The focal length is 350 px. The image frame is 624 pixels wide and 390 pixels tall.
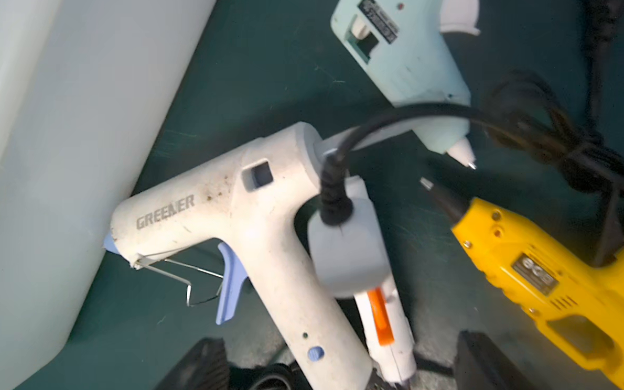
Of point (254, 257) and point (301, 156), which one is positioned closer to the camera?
point (301, 156)

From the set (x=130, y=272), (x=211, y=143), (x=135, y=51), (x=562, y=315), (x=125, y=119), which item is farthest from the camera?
(x=130, y=272)

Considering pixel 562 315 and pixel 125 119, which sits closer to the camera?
pixel 562 315

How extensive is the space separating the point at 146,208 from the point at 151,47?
0.09m

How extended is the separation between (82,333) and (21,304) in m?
0.09

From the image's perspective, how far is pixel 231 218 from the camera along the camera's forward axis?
198mm

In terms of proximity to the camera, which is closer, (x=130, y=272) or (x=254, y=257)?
(x=254, y=257)

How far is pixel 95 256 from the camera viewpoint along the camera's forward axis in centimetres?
26.6

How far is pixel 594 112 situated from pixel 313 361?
0.19m

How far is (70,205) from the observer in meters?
0.21

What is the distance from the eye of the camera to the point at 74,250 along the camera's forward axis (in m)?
0.24

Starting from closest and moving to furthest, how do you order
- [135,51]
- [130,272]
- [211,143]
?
[135,51], [211,143], [130,272]

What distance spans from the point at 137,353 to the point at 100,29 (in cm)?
21.7

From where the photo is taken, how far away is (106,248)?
0.875 ft

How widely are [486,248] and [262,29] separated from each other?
7.16 inches

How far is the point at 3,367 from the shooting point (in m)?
0.24

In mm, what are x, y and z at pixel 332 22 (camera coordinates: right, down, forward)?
(12, -95, 199)

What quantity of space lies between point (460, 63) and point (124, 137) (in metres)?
0.20

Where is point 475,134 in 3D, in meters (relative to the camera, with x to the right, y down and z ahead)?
(0.092, -0.032, 0.190)

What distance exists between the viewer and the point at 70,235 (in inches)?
8.96

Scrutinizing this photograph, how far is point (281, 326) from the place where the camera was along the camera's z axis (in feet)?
0.69

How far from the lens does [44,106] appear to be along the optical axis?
0.16 meters

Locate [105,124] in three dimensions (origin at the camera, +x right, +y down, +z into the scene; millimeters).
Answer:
(-115, -38, 201)
